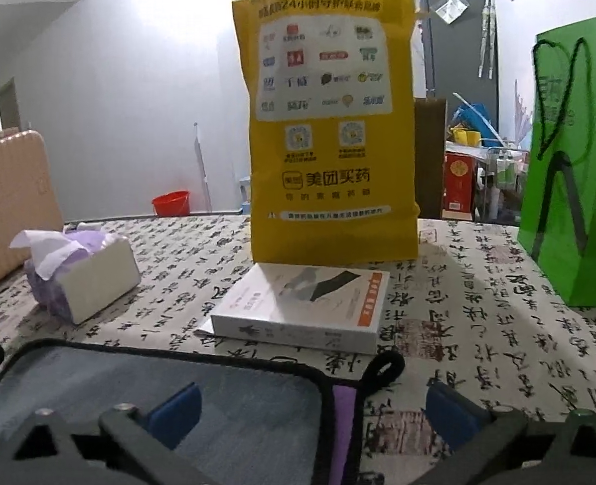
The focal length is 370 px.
Of pixel (179, 482) and pixel (477, 151), which one is farther from the camera? pixel (477, 151)
what depth is pixel (161, 96) at
Answer in metres. Leave out the unit. 2.70
What is the direct line distance between pixel (477, 151) and pixel (140, 300) (metres)? Leave out the unit. 1.76
Based on this photo, what's the distance between pixel (478, 110) and pixel (161, 96) (metres)? Leave out the unit. 2.39
What depth would a depth sensor at the camera report for pixel (478, 110) (metres)? Leave out the unit. 2.27
Am I right that pixel (575, 361) is closer to the camera than pixel (123, 59), or not? yes
Looking at this photo, what's the depth of pixel (140, 300) (metres)? Leave out the unit. 0.37
